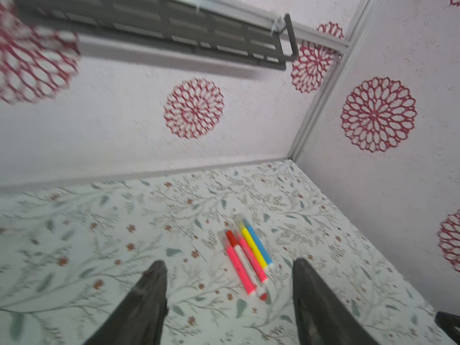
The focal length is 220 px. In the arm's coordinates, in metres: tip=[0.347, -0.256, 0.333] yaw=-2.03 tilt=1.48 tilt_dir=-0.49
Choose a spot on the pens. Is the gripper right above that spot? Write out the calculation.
Pens: at (239, 270)
Going straight down, the gripper lands: below the picture
Offset right in the picture: about 0.117 m
Offset up in the picture: about 0.202 m
Picture right, in the arm's axes = (cos(yaw), sin(yaw)) = (cos(-2.03), sin(-2.03)) = (-0.443, -0.896)
Picture up, in the arm's axes = (-sin(yaw), cos(yaw)) = (0.896, -0.443)
Move = offset right * picture right + offset up * picture up = 0.117 * (-0.443, -0.896) + 0.202 * (0.896, -0.443) = (0.129, -0.194) m
Goal = tip + move = (0.347, -0.256) + (0.129, -0.194) = (0.476, -0.450) m
Length of the move = sqrt(0.129^2 + (-0.194)^2) = 0.233 m
Lined up (within 0.02 m)? 0.233 >= 0.02, so no
